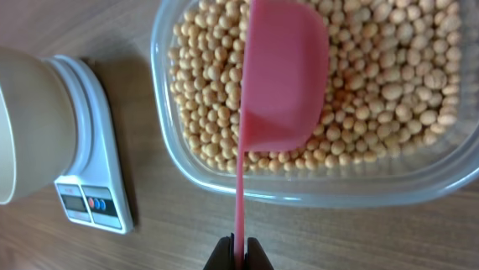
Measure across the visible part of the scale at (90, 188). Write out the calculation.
Physical size ≈ 21.7 cm
Edges: (63, 55), (98, 227)
Size in pixels = √((98 − 63)² + (227 − 55)²) = 176 px
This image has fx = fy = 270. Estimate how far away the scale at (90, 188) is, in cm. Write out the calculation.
Distance = focal length × physical size ÷ size in pixels = 270 × 21.7 ÷ 176 = 33.3 cm
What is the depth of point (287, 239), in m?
0.213
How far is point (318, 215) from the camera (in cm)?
19.6
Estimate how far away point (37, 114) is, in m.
0.246
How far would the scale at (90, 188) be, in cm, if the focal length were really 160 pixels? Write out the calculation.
Distance = focal length × physical size ÷ size in pixels = 160 × 21.7 ÷ 176 = 19.7 cm
